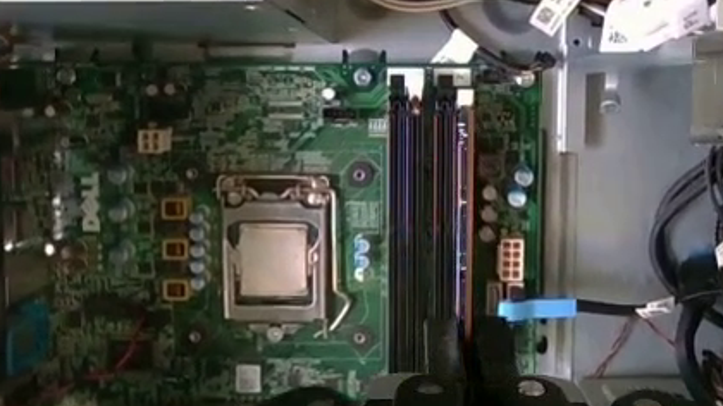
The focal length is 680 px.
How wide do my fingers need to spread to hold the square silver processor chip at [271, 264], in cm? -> 3.2
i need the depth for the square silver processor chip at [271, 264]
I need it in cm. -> 30.3
